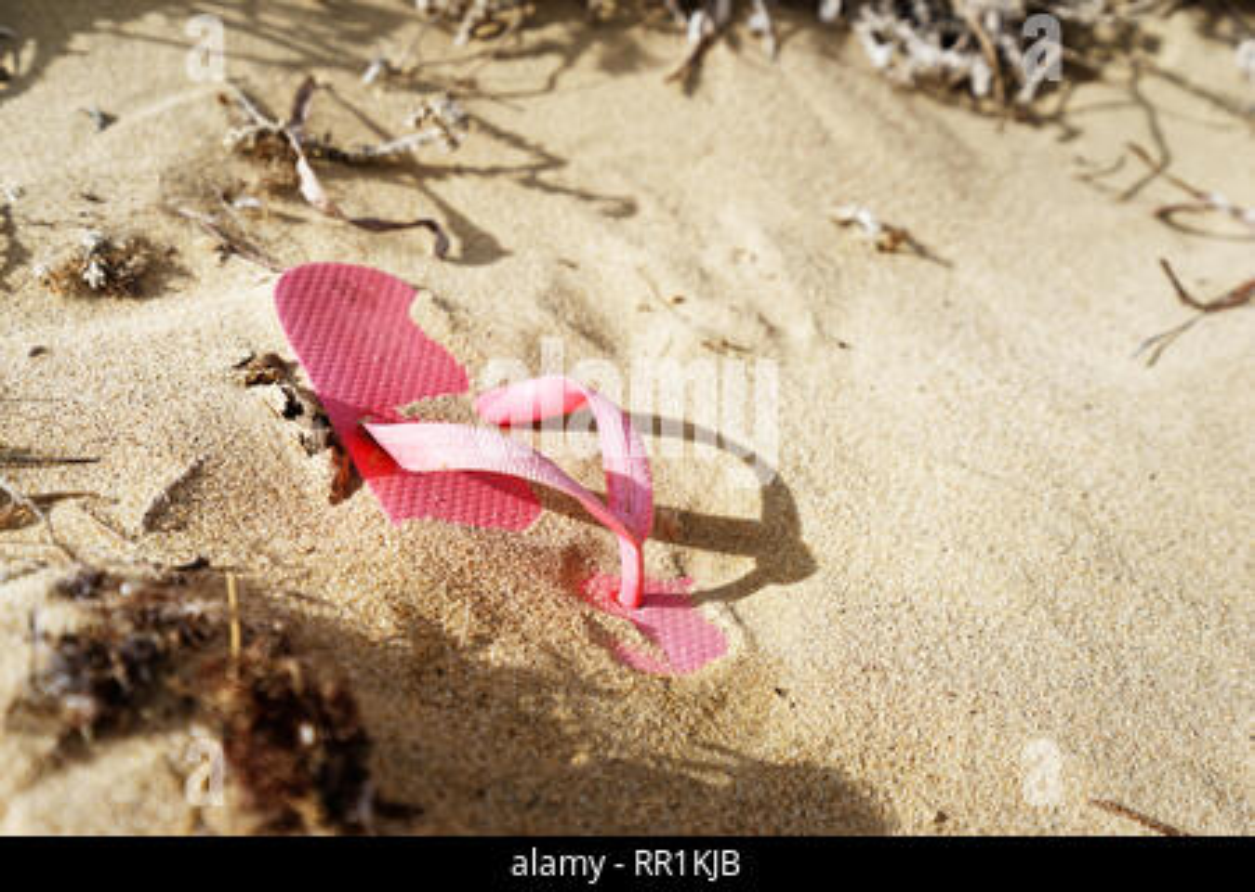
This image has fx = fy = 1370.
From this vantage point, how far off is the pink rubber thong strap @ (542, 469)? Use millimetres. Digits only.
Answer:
496
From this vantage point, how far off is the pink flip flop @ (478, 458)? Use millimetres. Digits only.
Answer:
498
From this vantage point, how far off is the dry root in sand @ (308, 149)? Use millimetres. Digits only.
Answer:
636
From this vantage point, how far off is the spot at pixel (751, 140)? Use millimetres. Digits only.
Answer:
713
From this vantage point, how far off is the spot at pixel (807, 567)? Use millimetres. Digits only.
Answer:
532
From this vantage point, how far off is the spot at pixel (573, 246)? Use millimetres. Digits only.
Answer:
645
